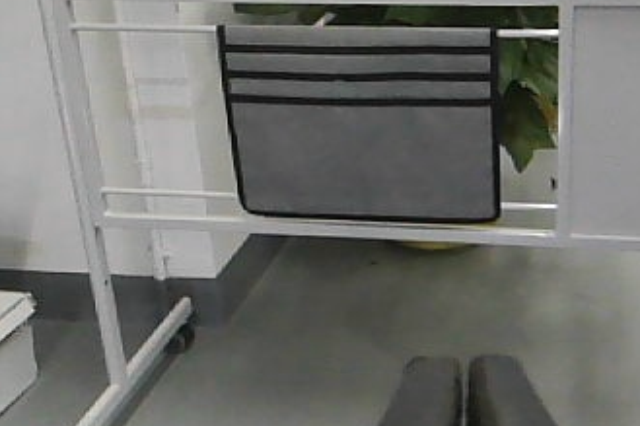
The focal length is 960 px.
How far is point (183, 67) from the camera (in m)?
1.774
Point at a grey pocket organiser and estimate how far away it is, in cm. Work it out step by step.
Pixel: (358, 121)
Edge pixels: (230, 123), (497, 123)
Span in pixels = 497 - 230 = 267 px
Actual span ~ 39.3 cm
Distance from the camera = focal length * actual span / span in pixels = 960 * 39.3 / 267 = 141.3 cm
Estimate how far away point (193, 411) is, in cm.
172.9
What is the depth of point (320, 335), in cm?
196.2
